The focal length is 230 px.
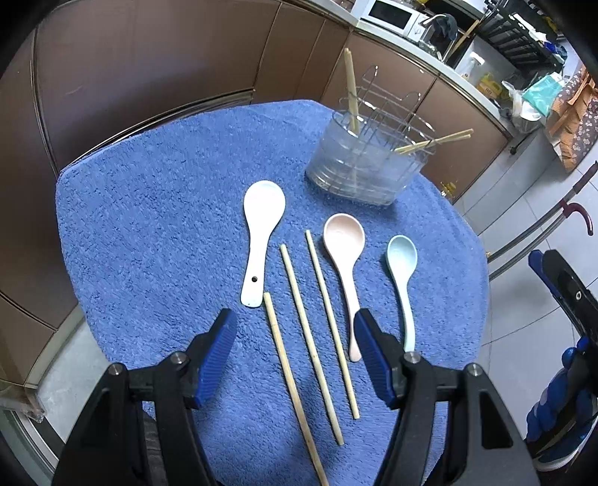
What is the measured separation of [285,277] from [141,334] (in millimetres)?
136

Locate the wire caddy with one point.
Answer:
(368,165)

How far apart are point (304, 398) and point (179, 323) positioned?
0.375 ft

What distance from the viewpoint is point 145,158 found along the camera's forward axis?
228mm

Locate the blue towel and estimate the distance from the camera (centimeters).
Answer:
(150, 224), 18.9 centimeters

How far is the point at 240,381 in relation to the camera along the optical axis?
0.486 ft

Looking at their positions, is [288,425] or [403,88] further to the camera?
[403,88]

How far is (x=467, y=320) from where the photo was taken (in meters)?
0.262

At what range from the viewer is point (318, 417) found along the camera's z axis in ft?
0.488

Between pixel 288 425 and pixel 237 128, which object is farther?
pixel 237 128

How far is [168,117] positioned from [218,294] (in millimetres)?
425

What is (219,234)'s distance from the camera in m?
0.210

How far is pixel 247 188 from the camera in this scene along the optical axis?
0.254 m

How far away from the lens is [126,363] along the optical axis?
12.2cm

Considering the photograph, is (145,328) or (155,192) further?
(155,192)

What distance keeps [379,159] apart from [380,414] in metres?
0.266

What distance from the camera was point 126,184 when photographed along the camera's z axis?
0.200 metres

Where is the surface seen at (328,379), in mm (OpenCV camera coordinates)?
(27, 106, 169)

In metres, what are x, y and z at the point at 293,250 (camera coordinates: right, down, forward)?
(-0.002, -0.001, 0.228)
